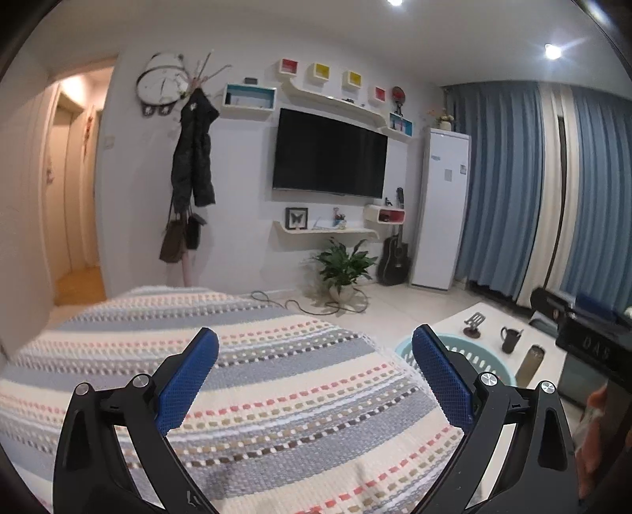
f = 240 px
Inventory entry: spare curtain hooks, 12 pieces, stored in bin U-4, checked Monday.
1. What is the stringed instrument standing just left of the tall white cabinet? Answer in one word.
Guitar
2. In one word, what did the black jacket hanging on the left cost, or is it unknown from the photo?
Unknown
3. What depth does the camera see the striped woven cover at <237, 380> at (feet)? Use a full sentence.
The camera sees the striped woven cover at <237, 380> at a depth of 0.8 feet.
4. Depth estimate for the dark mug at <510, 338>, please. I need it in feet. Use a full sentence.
The camera is separated from the dark mug at <510, 338> by 2.5 feet.
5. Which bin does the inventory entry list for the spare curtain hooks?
Bin U-4
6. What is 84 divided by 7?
It is 12
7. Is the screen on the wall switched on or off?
The screen looks switched off.
